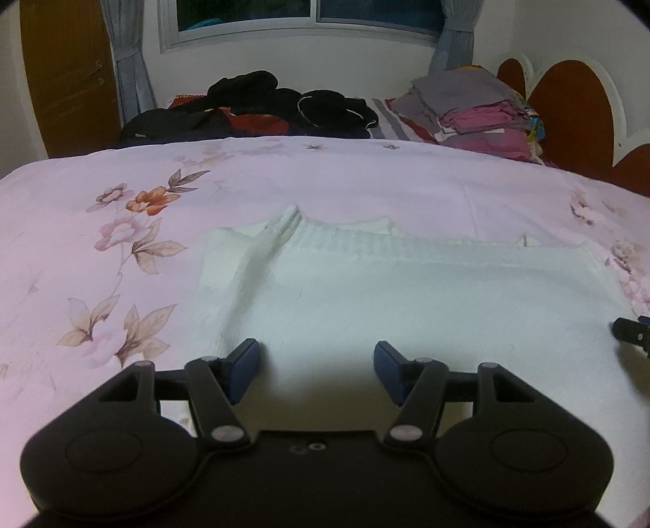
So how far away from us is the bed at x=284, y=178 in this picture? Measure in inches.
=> Somewhere near 11.5 in.
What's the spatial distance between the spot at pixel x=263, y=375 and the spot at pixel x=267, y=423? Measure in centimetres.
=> Roughly 2.8 cm in a straight line.
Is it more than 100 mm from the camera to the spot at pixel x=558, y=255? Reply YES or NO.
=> YES
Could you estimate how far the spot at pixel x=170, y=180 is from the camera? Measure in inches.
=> Somewhere near 11.4 in.
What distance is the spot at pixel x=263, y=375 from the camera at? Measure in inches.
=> It's roughly 6.2 in from the lens.
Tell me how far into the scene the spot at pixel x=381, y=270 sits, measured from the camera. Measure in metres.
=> 0.214 m from the camera.
